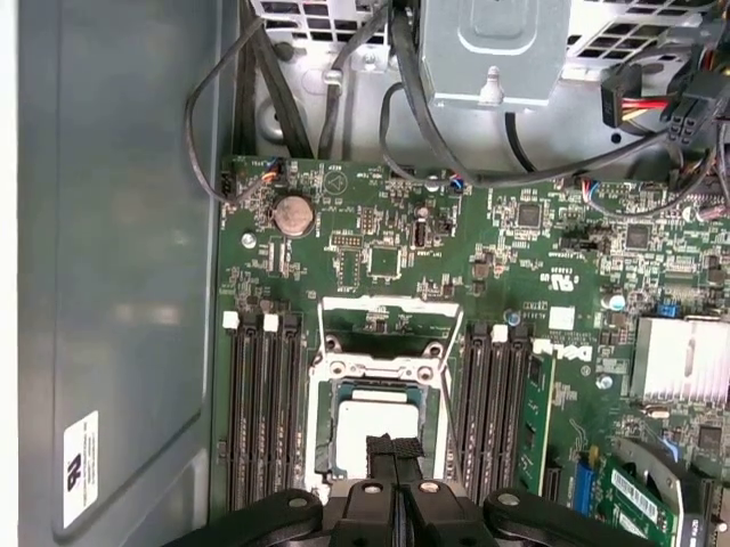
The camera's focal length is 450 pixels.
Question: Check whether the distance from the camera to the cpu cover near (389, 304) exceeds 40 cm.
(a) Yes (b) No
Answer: (b)

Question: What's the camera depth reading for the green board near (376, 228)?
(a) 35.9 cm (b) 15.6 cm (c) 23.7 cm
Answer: (c)

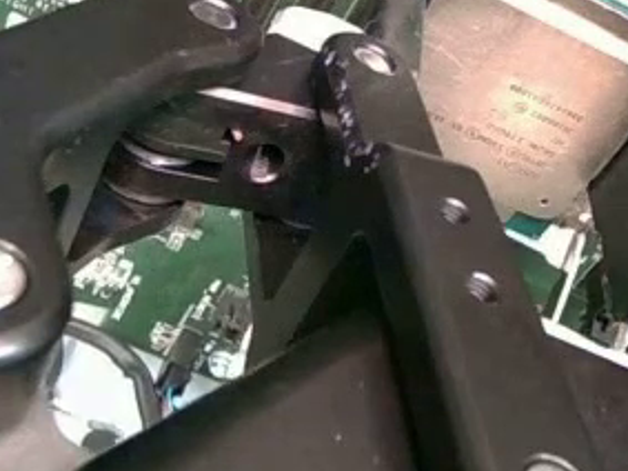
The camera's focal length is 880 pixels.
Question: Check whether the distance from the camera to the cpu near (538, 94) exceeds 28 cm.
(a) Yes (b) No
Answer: (b)

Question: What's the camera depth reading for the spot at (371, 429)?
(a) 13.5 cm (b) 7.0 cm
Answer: (b)

